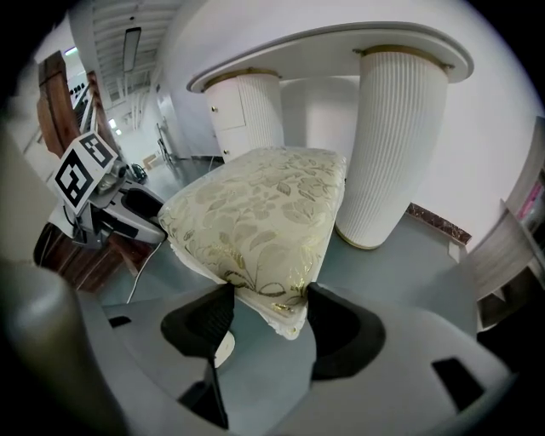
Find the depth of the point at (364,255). 18.9 inches
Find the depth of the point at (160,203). 7.6 inches
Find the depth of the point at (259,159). 7.0 inches
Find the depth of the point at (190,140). 70.6 inches
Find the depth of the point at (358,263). 18.2 inches
